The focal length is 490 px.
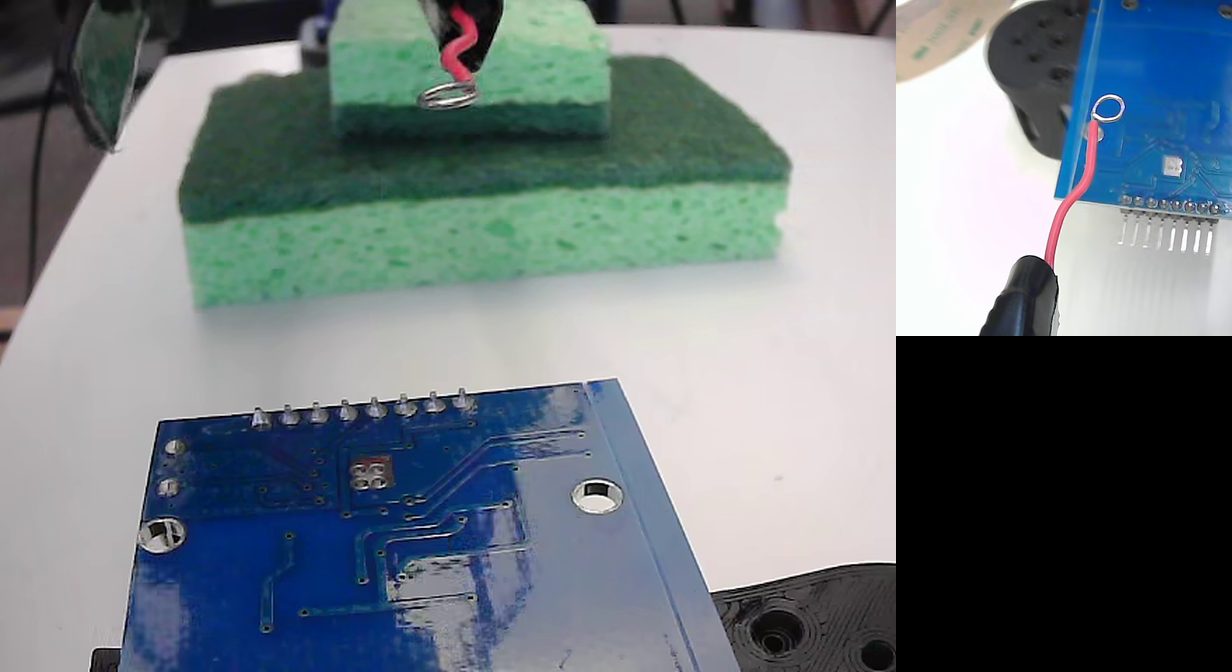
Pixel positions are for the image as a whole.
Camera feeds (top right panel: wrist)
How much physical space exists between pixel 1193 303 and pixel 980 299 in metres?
0.12

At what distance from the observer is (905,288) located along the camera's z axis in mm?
273

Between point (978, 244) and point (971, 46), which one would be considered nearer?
point (978, 244)

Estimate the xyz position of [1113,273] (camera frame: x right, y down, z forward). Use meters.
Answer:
(0.026, 0.056, 0.248)

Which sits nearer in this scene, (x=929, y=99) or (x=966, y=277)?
(x=966, y=277)

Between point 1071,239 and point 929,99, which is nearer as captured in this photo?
point 1071,239

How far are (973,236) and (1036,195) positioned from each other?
0.147 feet

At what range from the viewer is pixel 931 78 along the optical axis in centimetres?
34.0

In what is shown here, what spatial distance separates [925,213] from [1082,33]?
0.15m

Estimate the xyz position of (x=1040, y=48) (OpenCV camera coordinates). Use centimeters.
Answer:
(-1.2, -5.9, 22.9)

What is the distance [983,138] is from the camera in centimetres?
30.4

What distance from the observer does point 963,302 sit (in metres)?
0.26

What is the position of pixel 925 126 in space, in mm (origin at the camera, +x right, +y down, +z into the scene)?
(-96, -29, 321)

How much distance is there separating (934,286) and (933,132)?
0.11 meters

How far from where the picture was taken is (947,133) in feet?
1.03

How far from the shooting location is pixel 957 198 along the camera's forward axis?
291 millimetres

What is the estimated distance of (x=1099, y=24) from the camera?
0.22 meters

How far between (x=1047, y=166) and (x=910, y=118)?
0.377 feet

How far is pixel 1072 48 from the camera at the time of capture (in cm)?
22.5

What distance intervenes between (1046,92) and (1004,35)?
0.04m

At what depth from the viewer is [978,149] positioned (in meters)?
0.30
